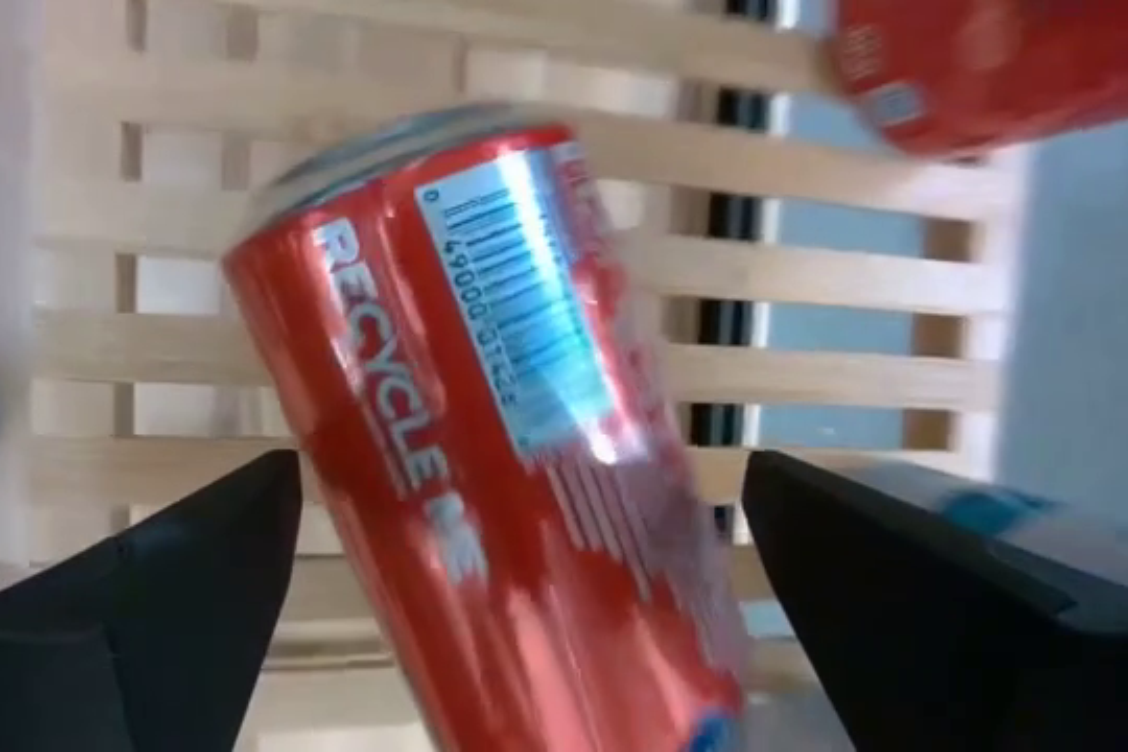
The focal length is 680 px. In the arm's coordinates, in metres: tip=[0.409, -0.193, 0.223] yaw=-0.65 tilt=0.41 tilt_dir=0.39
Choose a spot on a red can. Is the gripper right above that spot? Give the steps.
Red can: at (502, 397)
Where the gripper would land: (542, 484)
Offset right in the picture: about -0.010 m
Offset up in the picture: about 0.015 m
Picture right, in the arm's axes = (cos(yaw), sin(yaw)) = (cos(-0.65), sin(-0.65)) = (0.796, -0.605)
Picture up, in the arm's axes = (-sin(yaw), cos(yaw)) = (0.605, 0.796)
Move = offset right * picture right + offset up * picture up = -0.010 * (0.796, -0.605) + 0.015 * (0.605, 0.796) = (0.001, 0.018) m
Goal = tip + move = (0.409, -0.193) + (0.001, 0.018) = (0.410, -0.175) m
Length of the move = sqrt(0.001^2 + 0.018^2) = 0.018 m
Lined up (within 0.02 m)? 0.018 < 0.02, so yes
